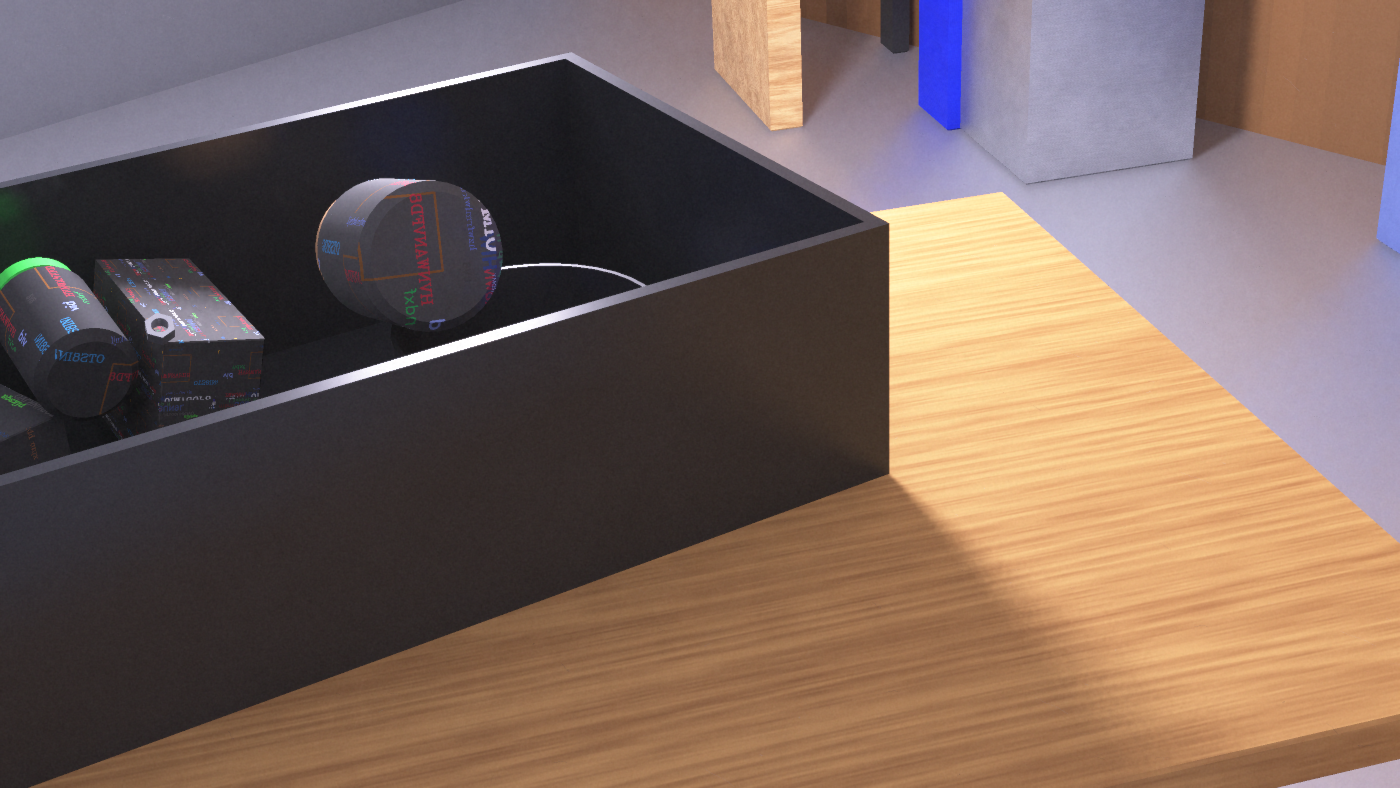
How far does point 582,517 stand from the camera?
109.9 centimetres

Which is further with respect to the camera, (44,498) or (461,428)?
(461,428)

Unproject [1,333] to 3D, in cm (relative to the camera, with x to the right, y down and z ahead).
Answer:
(-42.8, -3.7, 118.8)

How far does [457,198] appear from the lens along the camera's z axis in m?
1.124

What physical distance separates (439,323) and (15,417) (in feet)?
0.885

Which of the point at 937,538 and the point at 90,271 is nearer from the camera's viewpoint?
the point at 937,538

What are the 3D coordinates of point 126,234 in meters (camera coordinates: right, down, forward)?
(-0.386, -0.107, 1.304)

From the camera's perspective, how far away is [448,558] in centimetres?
106.1

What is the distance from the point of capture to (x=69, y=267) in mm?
1292

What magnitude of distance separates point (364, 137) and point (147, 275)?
18.9 cm

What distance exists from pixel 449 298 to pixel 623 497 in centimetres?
15.5

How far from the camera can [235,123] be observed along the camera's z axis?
12.141ft

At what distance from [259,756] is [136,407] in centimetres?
31.7

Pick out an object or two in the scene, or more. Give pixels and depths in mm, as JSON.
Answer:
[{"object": "nut", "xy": [156, 322], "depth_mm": 1169}]

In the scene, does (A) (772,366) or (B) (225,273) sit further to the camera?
(B) (225,273)

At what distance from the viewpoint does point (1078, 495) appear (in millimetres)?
1181

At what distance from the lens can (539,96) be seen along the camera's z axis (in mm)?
1428

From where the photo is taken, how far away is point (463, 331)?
128.0 cm
